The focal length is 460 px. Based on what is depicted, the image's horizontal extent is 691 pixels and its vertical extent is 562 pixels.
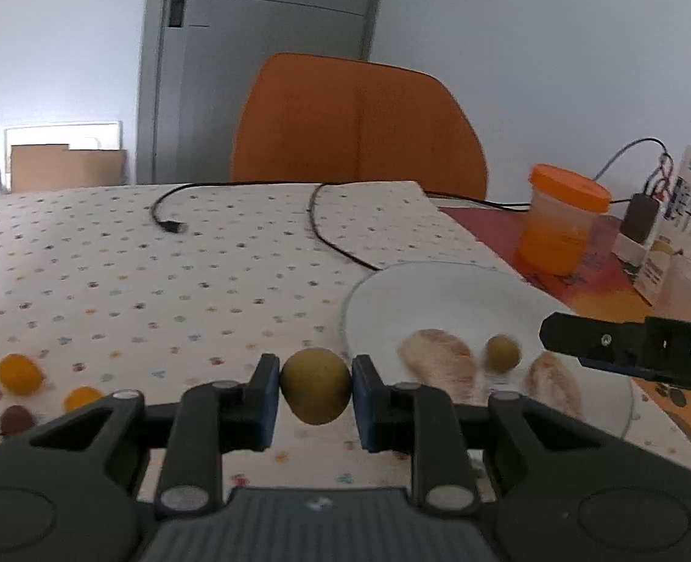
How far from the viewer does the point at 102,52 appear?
1.275 metres

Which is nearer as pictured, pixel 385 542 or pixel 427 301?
pixel 385 542

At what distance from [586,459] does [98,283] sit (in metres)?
0.340

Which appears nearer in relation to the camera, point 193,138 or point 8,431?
point 8,431

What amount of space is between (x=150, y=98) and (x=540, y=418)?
167.3 centimetres

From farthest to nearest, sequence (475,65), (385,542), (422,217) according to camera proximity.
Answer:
(475,65) → (422,217) → (385,542)

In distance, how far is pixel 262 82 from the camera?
66.1 centimetres

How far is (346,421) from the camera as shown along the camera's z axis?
0.829 feet

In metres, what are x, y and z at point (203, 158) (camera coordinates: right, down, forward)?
(-0.538, -0.466, 1.627)

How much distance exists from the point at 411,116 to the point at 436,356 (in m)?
0.618

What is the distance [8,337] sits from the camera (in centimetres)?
24.0

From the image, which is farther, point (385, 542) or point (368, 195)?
point (368, 195)

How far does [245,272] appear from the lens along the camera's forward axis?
0.367 metres

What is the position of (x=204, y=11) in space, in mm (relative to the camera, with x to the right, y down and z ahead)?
(-489, -946, 1338)

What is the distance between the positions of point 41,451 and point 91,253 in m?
0.330

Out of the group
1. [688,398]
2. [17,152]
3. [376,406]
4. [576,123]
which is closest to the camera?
[376,406]

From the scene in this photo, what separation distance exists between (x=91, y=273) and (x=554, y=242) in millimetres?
466

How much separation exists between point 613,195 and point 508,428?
0.946 m

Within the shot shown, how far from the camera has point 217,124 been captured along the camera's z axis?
1.581 metres

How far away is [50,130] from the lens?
1.318 metres

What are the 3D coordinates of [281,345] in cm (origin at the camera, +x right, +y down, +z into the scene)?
(-4.2, 4.3, 29.9)

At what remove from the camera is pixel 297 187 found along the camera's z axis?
21.77 inches

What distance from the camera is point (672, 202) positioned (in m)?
0.437
